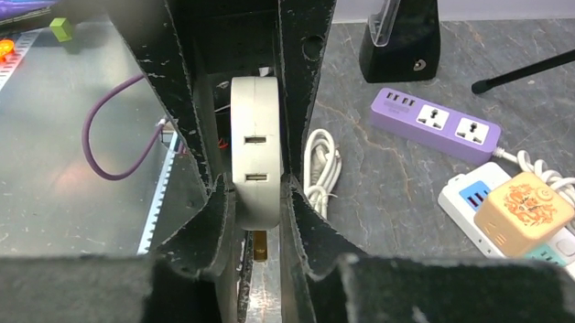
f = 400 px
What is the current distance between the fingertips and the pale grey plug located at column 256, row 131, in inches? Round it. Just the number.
1

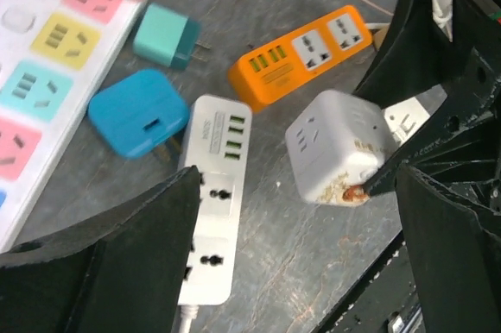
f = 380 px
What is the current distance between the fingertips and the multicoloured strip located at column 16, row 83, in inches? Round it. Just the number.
9

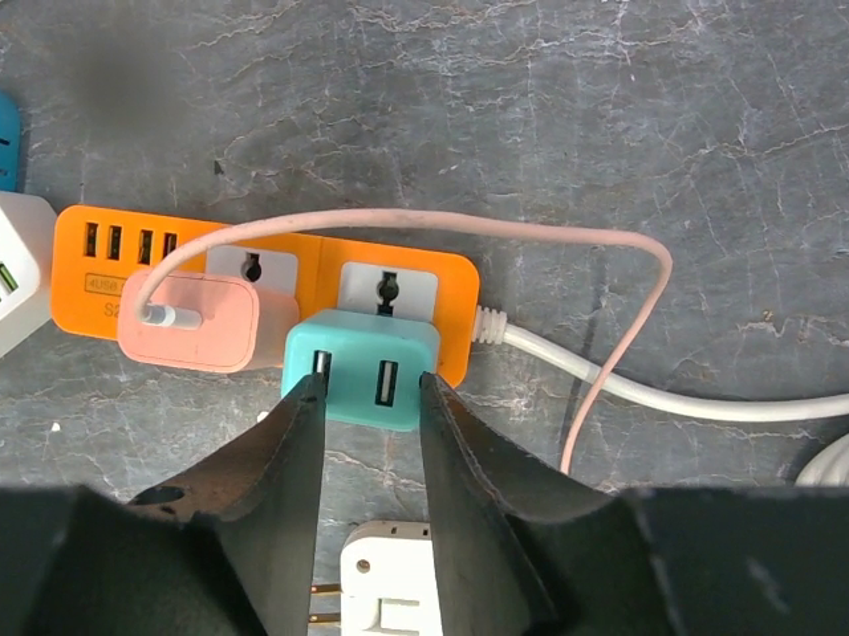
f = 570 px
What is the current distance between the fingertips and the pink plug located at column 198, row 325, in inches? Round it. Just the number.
2

